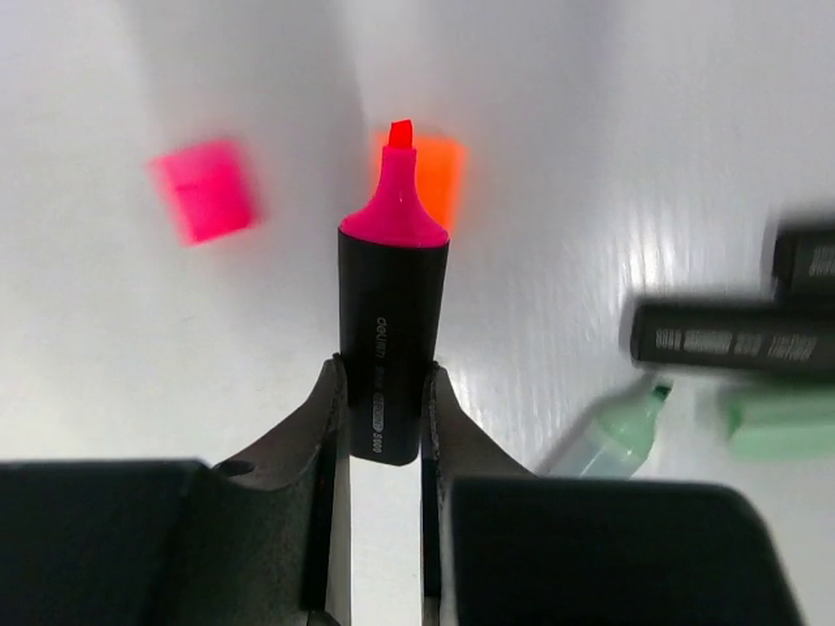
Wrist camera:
- the pink cap located at 201,176 ↔ the green cap located at 775,424 distance: 8.4in
